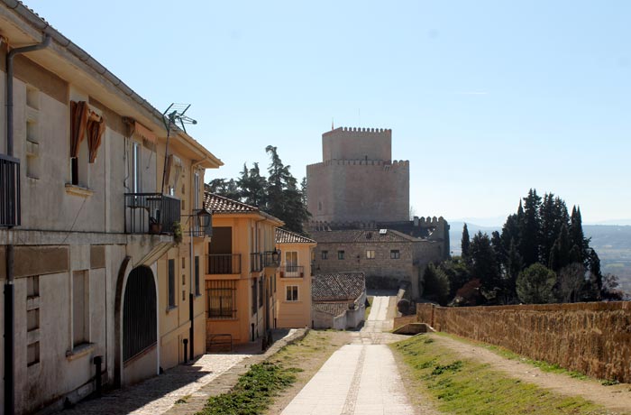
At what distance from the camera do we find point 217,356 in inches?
844

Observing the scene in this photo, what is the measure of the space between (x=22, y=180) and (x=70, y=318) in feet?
8.54

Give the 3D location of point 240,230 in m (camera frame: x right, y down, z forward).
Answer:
(-2.80, 0.85, 27.50)

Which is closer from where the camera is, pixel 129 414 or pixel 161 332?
pixel 129 414

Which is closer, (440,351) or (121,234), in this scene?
(121,234)

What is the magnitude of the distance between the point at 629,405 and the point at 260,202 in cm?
5559

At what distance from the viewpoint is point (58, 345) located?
34.1ft

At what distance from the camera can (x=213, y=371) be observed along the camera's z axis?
673 inches

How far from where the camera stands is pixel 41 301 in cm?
971

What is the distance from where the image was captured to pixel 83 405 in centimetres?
1091

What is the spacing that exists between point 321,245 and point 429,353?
52620mm

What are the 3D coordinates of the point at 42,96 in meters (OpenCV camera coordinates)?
(-3.69, -1.49, 10.00)

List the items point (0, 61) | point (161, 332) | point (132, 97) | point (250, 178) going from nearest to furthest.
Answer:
point (0, 61) < point (132, 97) < point (161, 332) < point (250, 178)

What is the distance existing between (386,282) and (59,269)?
207 ft

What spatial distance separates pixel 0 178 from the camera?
7988 mm

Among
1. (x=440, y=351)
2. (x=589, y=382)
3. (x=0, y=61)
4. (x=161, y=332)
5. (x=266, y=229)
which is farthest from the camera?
(x=266, y=229)

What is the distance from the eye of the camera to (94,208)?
39.2 ft

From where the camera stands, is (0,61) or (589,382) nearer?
(0,61)

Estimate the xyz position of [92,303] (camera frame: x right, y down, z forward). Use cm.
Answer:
(-355, 153, 1177)

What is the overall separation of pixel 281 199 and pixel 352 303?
52.8 feet

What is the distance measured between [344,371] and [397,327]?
23332 mm

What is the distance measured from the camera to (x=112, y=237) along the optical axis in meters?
12.7

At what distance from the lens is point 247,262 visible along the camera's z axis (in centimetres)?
2752
